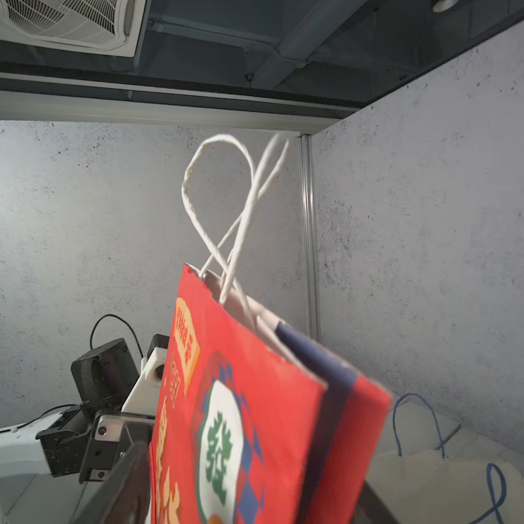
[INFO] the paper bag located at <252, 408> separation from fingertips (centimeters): 3.6
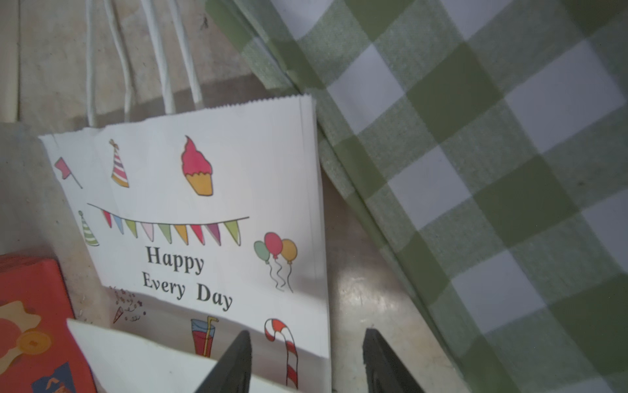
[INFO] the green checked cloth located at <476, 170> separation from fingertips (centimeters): 9.0
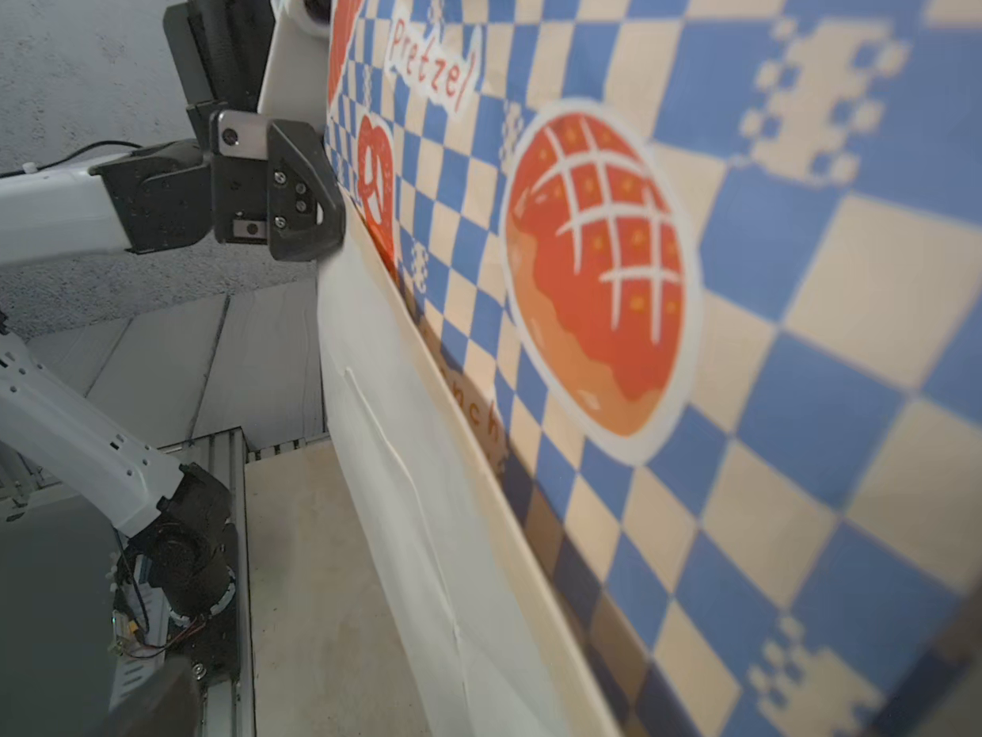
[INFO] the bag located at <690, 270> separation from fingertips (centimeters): 7.4
